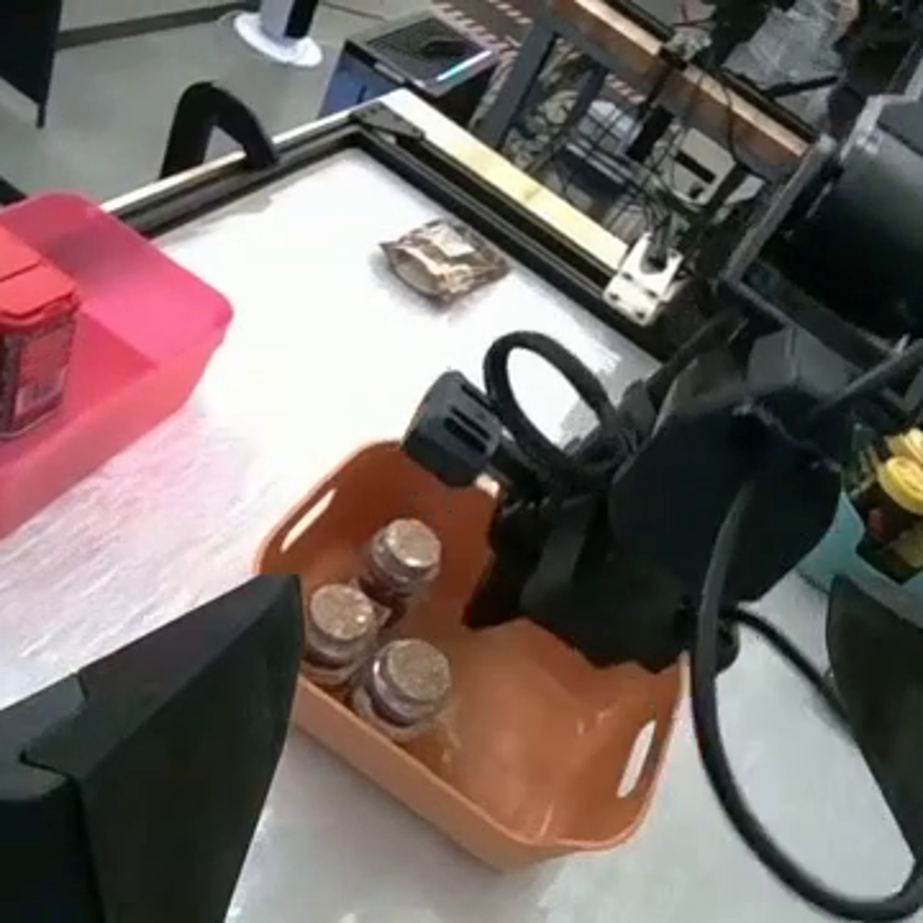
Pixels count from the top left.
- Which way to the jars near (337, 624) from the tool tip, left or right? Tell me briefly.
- Left, that's it.
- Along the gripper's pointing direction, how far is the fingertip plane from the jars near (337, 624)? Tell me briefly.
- Approx. 22 centimeters.
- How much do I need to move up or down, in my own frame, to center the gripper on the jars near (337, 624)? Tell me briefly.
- 13 centimeters down relative to the gripper axis.
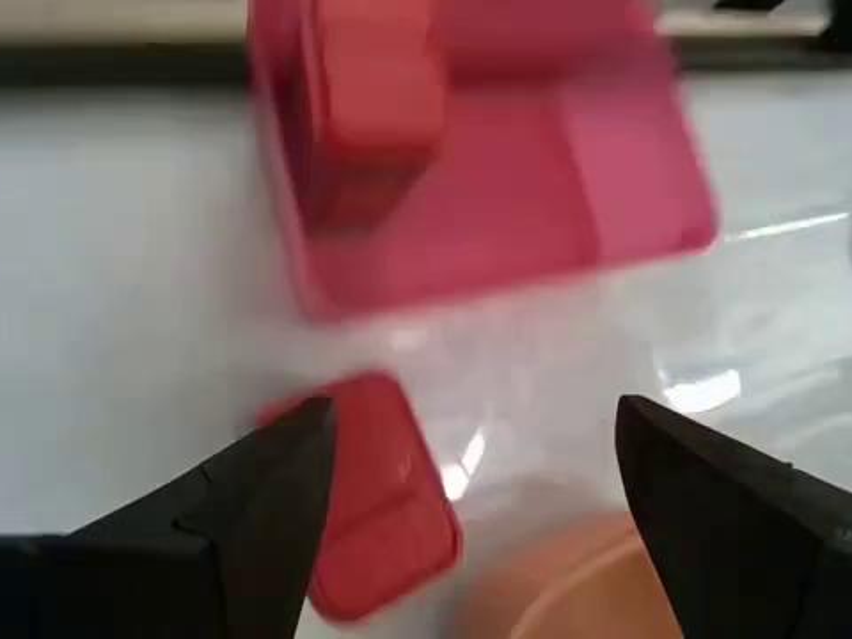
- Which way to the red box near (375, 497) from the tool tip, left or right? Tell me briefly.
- Left, that's it.
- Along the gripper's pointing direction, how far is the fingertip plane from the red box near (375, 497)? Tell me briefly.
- Approx. 4 centimeters.
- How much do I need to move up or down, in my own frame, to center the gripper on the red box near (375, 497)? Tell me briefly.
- 5 centimeters down relative to the gripper axis.
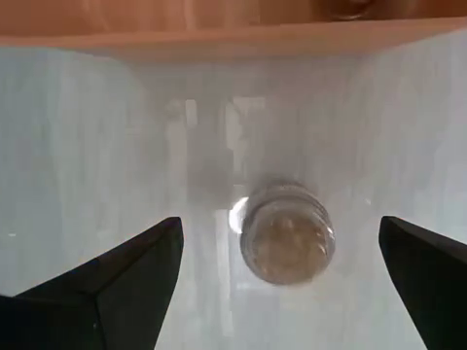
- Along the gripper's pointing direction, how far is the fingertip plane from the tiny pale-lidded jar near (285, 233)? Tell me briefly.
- Approx. 3 centimeters.
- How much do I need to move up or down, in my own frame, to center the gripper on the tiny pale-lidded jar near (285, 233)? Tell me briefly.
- 2 centimeters down relative to the gripper axis.
